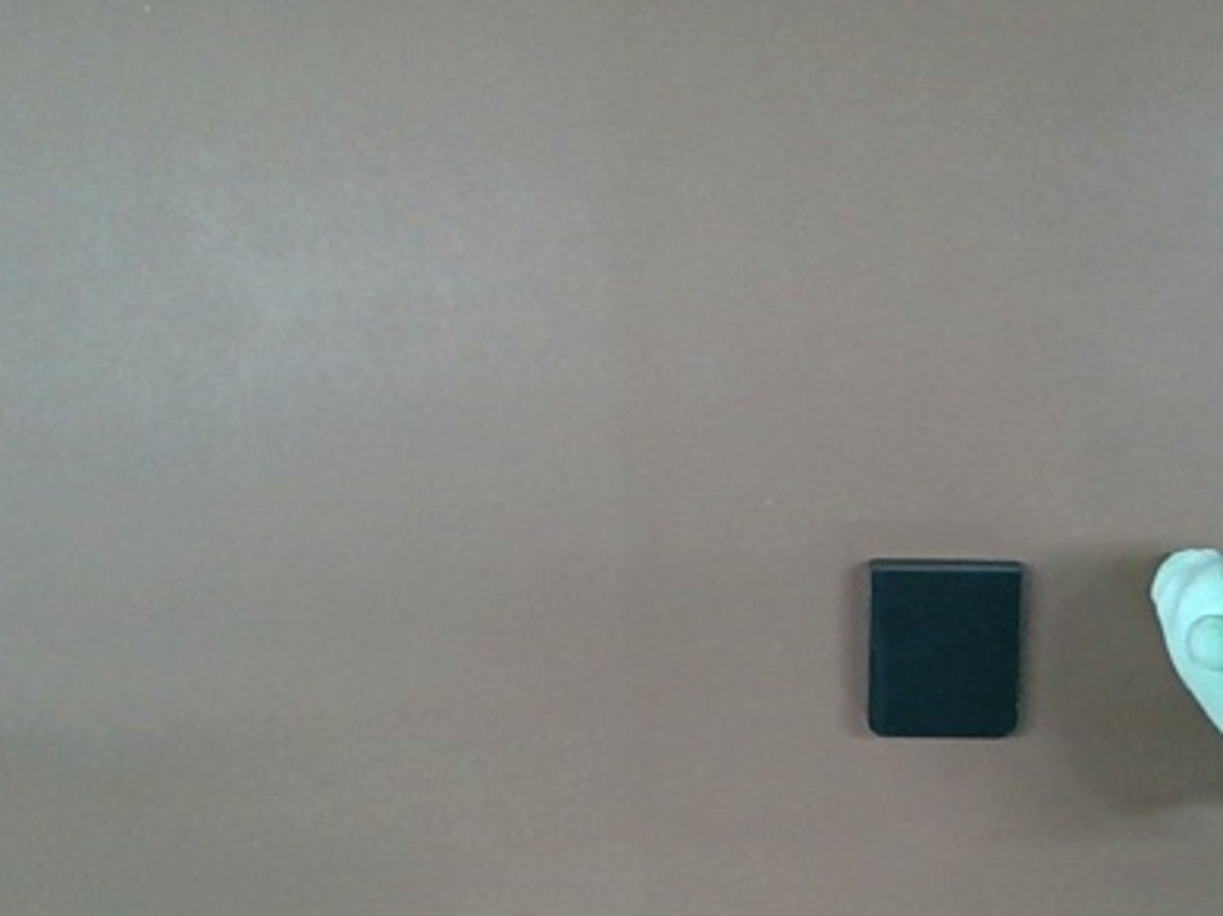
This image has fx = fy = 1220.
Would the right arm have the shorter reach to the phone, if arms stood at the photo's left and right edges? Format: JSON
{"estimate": "yes"}

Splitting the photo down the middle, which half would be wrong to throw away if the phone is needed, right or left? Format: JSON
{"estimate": "right"}

